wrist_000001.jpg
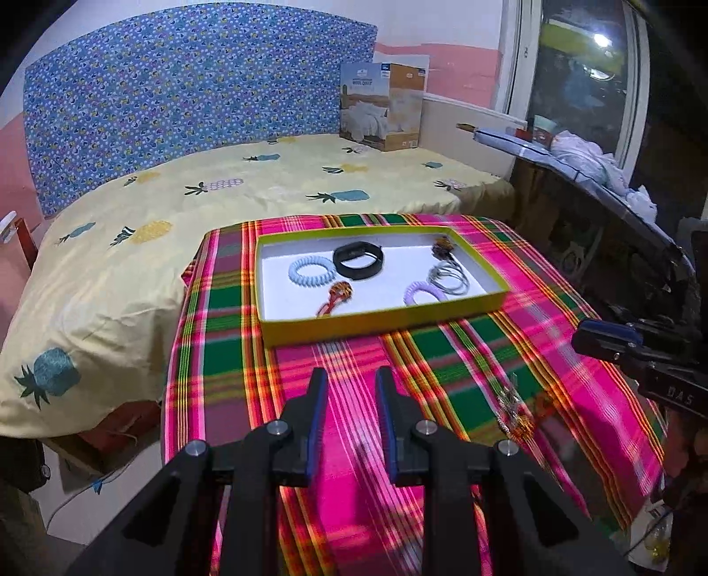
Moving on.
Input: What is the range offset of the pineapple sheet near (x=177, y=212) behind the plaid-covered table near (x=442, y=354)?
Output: 33.9 centimeters
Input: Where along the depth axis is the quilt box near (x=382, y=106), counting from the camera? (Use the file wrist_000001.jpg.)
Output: 112.4 centimeters
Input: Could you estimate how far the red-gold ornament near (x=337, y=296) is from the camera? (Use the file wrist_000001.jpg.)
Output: 27.9 centimeters
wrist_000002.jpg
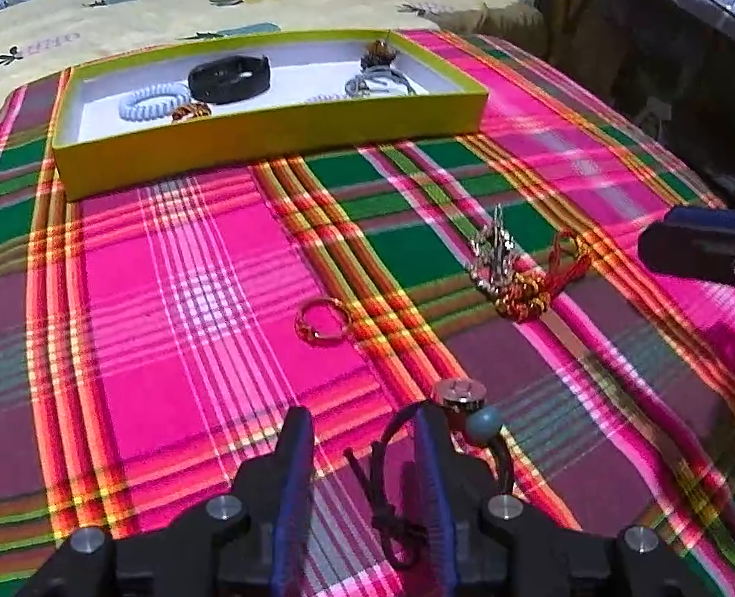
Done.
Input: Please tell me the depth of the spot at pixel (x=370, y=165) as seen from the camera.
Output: 26.1 centimeters
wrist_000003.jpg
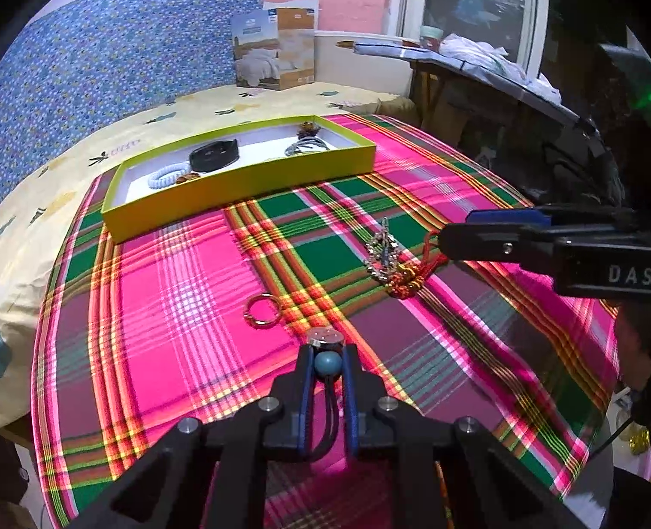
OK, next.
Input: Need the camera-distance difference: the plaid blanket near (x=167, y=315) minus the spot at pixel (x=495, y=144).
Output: -91.9 centimeters
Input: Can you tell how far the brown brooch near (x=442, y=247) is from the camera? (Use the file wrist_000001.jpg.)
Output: 36.1 centimeters
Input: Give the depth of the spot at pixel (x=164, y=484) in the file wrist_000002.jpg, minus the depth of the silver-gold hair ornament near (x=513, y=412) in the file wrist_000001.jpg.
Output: -7.4 centimeters
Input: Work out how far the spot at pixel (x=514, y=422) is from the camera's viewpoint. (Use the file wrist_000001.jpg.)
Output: 19.3 centimeters
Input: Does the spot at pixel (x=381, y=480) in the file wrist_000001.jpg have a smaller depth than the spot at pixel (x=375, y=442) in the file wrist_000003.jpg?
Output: no
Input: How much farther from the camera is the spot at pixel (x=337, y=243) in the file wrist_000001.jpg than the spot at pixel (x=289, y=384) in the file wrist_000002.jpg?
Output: 19.4 centimeters
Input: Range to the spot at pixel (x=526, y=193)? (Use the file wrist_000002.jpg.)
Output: 26.6 centimeters
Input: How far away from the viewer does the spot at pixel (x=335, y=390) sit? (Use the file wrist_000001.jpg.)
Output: 21.1 centimeters
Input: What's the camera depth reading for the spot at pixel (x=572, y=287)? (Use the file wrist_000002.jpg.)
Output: 21.5 centimeters
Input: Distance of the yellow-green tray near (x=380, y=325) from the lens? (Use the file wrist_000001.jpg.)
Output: 25.2 centimeters
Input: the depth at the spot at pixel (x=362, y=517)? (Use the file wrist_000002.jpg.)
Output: 13.0 centimeters
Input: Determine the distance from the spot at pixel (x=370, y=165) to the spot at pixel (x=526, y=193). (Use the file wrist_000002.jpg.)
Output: 9.7 centimeters
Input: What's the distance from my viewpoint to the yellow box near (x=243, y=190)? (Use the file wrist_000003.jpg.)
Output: 22.2 centimeters
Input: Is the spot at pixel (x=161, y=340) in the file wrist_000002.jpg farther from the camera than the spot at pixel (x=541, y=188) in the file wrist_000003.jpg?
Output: no
